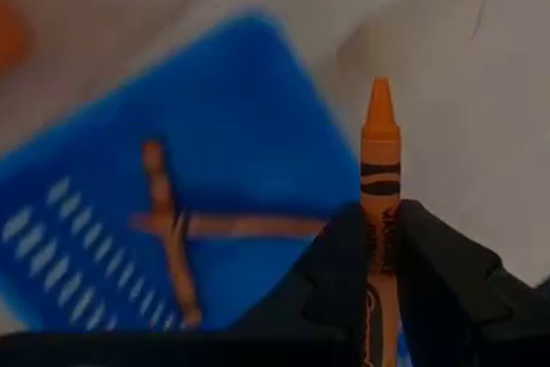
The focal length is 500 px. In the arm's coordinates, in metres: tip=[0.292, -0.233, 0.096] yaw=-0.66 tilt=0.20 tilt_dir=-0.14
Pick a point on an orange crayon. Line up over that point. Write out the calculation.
Orange crayon: pixel (379, 147)
Going straight down, the gripper lands at: (323, 122)
Offset right in the picture ≈ -0.003 m
Offset up in the picture ≈ 0.020 m (measured in the arm's xy plane; from this camera angle, the point appears below the landing spot)
Picture right, in the arm's axes = (cos(yaw), sin(yaw)) = (cos(-0.66), sin(-0.66)) = (0.790, -0.613)
Picture up, in the arm's axes = (-sin(yaw), cos(yaw)) = (0.613, 0.790)
Move = offset right × picture right + offset up × picture up = -0.003 × (0.790, -0.613) + 0.020 × (0.613, 0.790) = (0.010, 0.018) m
New position = tip + move = (0.292, -0.233) + (0.010, 0.018) = (0.302, -0.215) m
Distance to move = √(0.010² + 0.018²) = 0.021 m
Lined up before moving (within 0.02 m)? 0.021 ≥ 0.02, so no
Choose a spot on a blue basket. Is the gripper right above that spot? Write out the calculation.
Blue basket: pixel (109, 237)
Going straight down, the gripper lands at: (323, 122)
Offset right in the picture ≈ -0.087 m
Offset up in the picture ≈ -0.041 m
Picture right, in the arm's axes = (cos(yaw), sin(yaw)) = (cos(-0.66), sin(-0.66)) = (0.790, -0.613)
Picture up, in the arm's axes = (-sin(yaw), cos(yaw)) = (0.613, 0.790)
Move = offset right × picture right + offset up × picture up = -0.087 × (0.790, -0.613) + (-0.041) × (0.613, 0.790) = (-0.094, 0.021) m
New position = tip + move = (0.292, -0.233) + (-0.094, 0.021) = (0.198, -0.212) m
Distance to move = √((-0.094)² + 0.021²) = 0.096 m
Lined up (within 0.02 m)? 0.096 ≥ 0.02, so no
